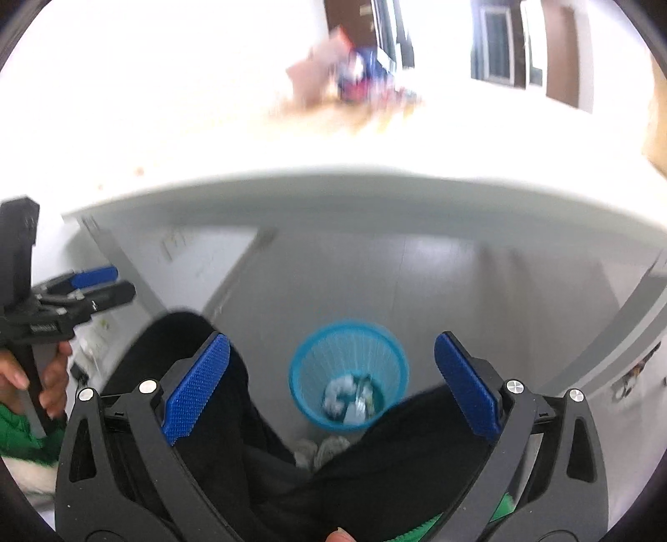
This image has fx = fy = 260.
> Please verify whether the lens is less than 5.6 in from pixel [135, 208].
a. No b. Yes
a
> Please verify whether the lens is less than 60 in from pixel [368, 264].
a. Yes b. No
a
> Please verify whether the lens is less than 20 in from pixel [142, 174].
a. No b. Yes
b
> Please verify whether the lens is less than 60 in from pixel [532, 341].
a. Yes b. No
a
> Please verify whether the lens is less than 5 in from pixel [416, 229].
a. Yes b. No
b
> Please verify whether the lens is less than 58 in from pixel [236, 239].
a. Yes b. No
a
